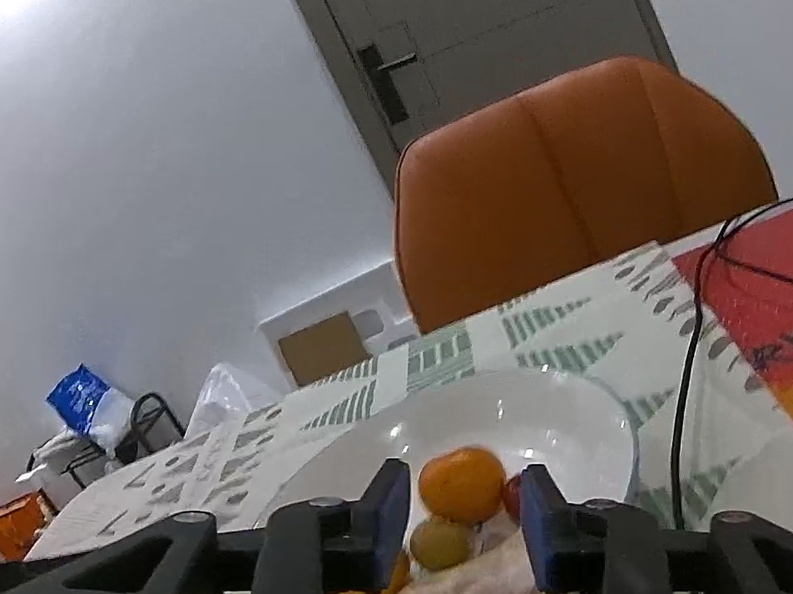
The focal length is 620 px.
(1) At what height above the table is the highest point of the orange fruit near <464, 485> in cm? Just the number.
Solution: 4.6
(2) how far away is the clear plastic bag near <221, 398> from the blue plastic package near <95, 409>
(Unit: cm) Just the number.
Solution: 52.7
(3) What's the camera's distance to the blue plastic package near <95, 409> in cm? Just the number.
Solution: 178.3
